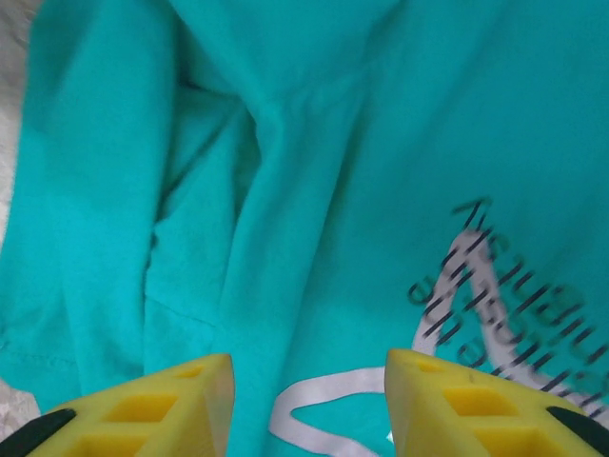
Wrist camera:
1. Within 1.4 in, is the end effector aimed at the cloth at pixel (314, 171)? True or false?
True.
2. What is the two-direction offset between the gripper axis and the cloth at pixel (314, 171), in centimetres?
Right: 0.3 cm, then up: 2.4 cm.
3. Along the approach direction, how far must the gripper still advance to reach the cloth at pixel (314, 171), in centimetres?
About 9.0 cm.
